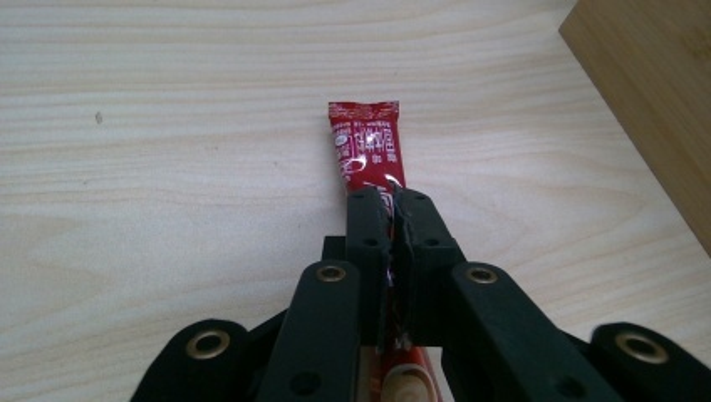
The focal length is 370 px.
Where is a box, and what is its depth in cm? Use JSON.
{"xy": [654, 101], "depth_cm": 15.1}
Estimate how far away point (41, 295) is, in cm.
10.7
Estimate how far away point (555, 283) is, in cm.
12.7
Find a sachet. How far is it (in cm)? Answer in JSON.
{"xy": [366, 151], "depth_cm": 11.8}
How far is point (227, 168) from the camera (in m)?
0.13
